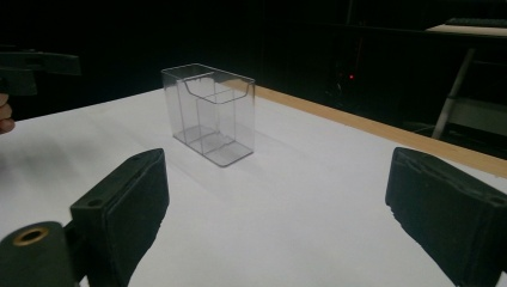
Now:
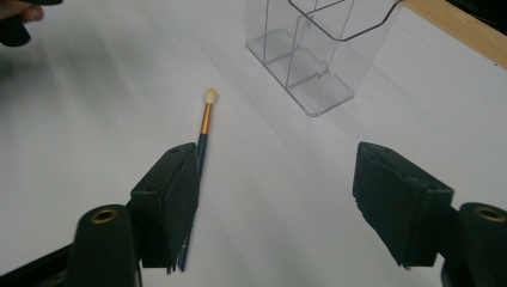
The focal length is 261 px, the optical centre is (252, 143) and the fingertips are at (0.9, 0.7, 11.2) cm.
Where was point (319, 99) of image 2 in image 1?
[228, 157]
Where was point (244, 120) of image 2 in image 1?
[171, 178]
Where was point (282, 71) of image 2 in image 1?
[199, 145]
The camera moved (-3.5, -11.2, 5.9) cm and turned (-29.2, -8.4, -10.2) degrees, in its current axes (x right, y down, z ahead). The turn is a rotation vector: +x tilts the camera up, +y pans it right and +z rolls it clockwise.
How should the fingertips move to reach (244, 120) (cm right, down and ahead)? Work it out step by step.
Match in image 1: (171, 178)
Lens distortion: small
Without the rotation = (171, 178) rotated by (29.2, 8.4, 10.2) degrees = (215, 29)
Shift in y = 29 - 120 = -91 px
Pixels from centre = 29 - 143 = -114 px
Depth = (focal length * move down - pixels from centre * move ahead) / shift = (261 * (-11.2) - (-114) * 5.9) / (-91) = (-2923.2 - (-672.6)) / (-91) = -2250.6 / (-91) = 24.7 cm
Right of the camera = (x - centre x) * depth / focal length = (244 - 252) * 24.7 / 261 = -0.8 cm
Down from the camera = (y - centre y) * depth / focal length = (120 - 143) * 24.7 / 261 = -2.2 cm
From the fingertips = (right, down, depth) - fingertips = (-0.8, -2.2, 24.7) - (0.9, 0.7, 11.2) = (-1.7, -2.9, 13.5) cm
Is that point where the fingertips would close? no
